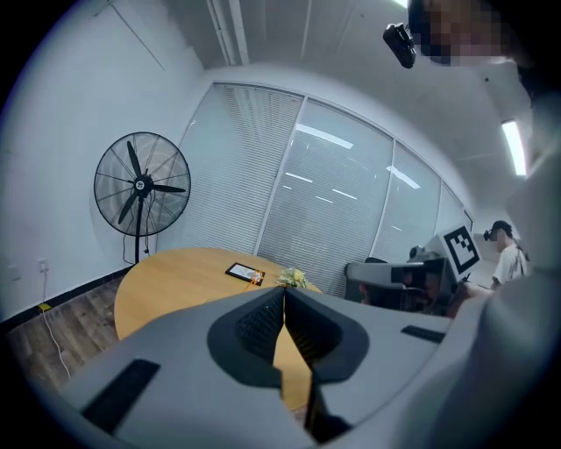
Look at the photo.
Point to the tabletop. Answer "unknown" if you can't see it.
<166, 281>
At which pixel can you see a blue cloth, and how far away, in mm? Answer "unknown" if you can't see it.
unknown
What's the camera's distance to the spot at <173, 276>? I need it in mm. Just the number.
455
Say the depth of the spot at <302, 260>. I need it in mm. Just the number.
1173
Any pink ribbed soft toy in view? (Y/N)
N
